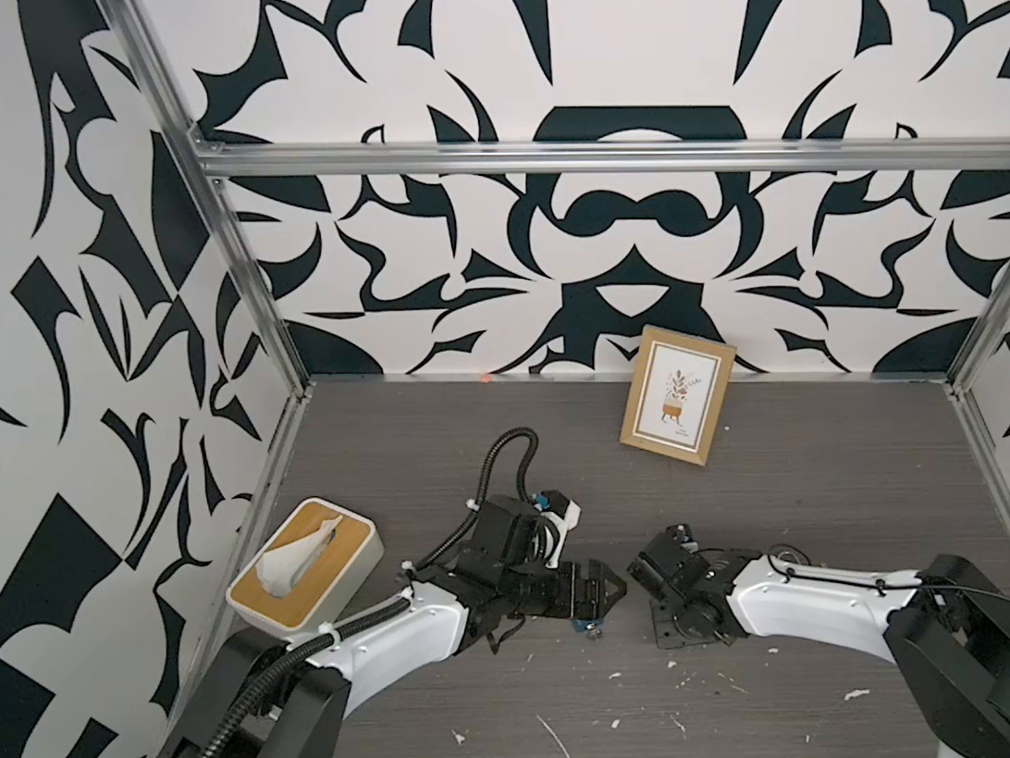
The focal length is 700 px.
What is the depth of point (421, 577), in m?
0.655
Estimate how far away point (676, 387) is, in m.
1.089
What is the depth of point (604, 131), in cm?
95.0
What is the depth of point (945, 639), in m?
0.494
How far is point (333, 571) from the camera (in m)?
0.928
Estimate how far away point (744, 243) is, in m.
1.089
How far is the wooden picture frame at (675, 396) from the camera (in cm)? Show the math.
Endpoints: (660, 456), (690, 337)
Real span ≈ 19.4 cm
Span in pixels = √((690 - 660)² + (456 - 337)²) = 123 px
Distance from the camera = focal length × real span / span in pixels = 700 × 19.4 / 123 = 110.4 cm
